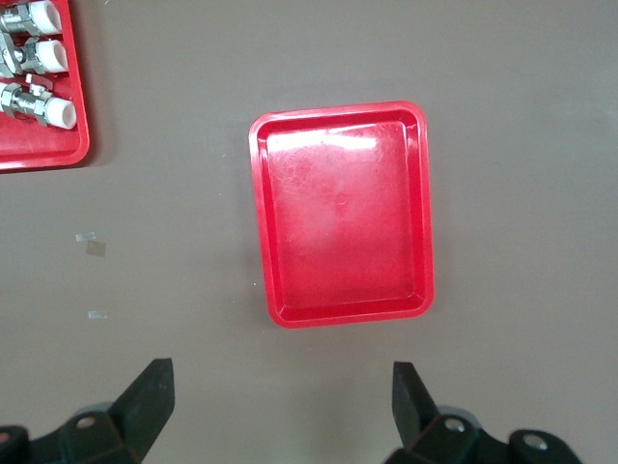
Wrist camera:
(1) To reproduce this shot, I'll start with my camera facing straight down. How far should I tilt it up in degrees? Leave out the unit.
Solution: 8
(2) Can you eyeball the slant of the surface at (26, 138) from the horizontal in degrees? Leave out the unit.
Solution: 1
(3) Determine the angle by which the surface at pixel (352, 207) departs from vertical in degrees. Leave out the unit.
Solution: 90
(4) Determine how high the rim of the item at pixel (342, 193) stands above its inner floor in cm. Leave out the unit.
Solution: 2.9
